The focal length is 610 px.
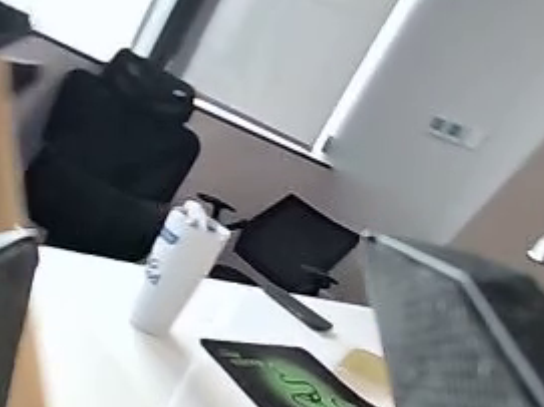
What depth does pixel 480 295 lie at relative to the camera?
0.240 ft

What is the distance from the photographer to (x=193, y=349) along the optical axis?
855mm

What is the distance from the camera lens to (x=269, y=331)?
109.9 centimetres

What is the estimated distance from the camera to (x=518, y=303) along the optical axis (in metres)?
0.073

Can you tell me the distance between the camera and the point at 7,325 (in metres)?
0.082

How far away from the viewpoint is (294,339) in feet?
3.700

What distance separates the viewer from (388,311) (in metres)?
0.094

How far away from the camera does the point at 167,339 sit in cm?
84.5

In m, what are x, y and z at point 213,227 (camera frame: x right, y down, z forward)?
(-0.081, 0.033, 0.838)

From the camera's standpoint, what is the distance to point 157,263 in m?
0.812
